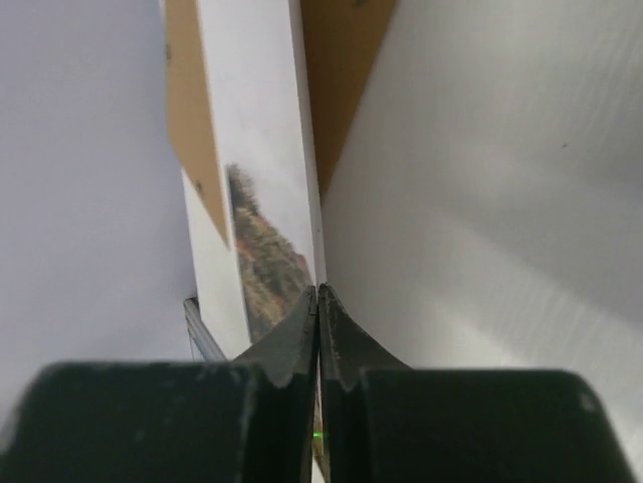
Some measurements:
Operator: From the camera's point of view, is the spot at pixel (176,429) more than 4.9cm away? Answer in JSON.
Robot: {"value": false}
